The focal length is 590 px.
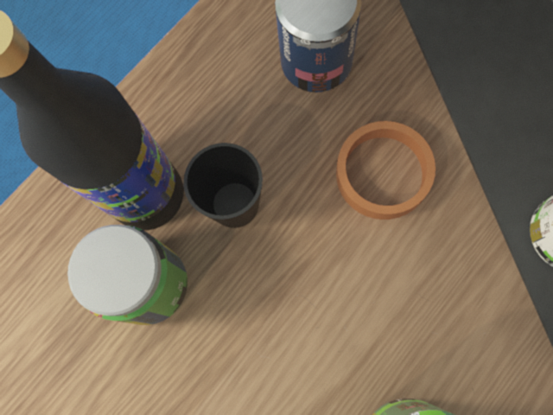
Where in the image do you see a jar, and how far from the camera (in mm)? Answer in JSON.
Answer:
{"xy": [127, 276], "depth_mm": 454}

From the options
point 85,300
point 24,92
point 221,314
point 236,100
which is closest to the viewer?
point 24,92

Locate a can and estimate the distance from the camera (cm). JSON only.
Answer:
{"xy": [317, 41], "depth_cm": 49.8}

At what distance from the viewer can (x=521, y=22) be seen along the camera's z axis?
599mm

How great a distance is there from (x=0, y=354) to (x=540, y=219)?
0.512m

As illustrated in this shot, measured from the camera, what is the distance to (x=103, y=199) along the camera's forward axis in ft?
1.497

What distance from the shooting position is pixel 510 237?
1.796 ft

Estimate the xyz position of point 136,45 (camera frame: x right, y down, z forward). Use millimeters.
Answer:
(-401, -462, 1675)

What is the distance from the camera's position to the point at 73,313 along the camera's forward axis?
1.834ft

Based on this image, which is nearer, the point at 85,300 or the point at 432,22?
the point at 85,300

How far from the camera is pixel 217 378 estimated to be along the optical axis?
1.764 ft

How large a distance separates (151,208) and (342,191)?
17.8 centimetres

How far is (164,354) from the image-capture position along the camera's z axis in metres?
0.545

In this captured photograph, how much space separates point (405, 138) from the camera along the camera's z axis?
568 millimetres

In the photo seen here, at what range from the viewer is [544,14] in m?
0.600

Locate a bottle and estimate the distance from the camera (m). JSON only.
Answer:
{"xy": [87, 136], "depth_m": 0.375}

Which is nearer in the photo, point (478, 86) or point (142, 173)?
point (142, 173)

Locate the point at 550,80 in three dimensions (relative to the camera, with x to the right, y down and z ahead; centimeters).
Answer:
(27.2, -12.6, 58.2)

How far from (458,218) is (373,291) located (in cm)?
10.8

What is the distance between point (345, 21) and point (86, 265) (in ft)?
0.956
